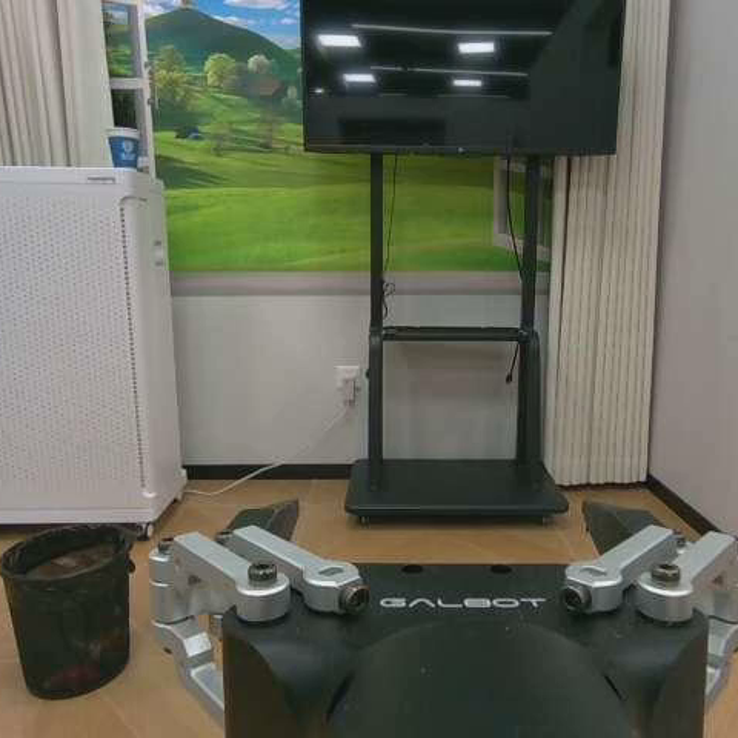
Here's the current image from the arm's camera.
Measured along its longest side, the bin at (66, 608) is about 0.322m.
